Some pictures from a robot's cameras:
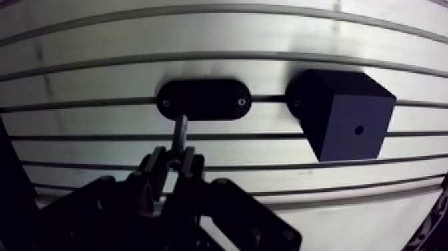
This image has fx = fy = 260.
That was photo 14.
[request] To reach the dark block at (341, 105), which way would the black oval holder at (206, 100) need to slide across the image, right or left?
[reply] right
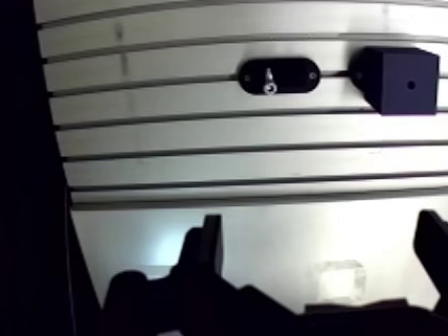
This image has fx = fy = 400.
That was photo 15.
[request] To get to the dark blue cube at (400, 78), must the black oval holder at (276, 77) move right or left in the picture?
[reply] right
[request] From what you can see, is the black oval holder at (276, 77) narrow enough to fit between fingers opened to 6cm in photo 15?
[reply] Yes
